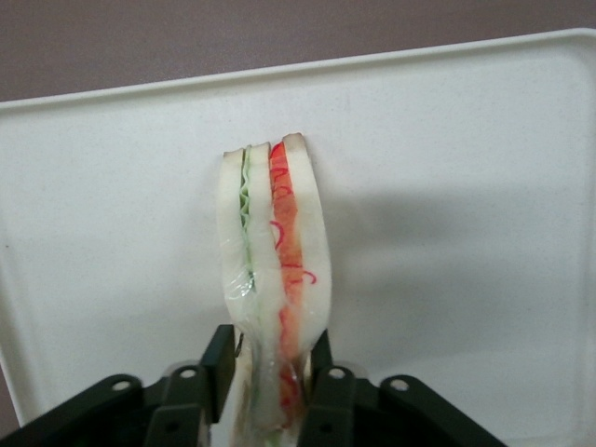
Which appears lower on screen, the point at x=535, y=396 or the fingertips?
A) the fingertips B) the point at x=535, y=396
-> B
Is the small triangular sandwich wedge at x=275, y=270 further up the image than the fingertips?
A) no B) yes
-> B
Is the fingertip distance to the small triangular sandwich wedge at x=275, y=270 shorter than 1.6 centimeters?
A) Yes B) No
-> B
